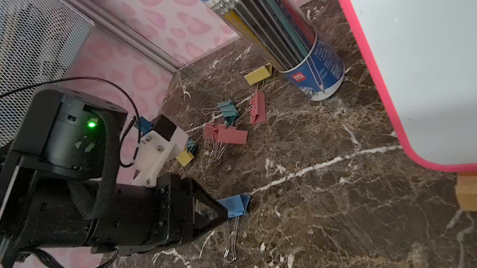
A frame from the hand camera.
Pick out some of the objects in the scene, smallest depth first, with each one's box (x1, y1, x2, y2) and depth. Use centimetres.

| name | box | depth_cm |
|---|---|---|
| red binder clip | [215, 126, 248, 145] | 44.1 |
| red binder clip | [250, 89, 266, 125] | 45.9 |

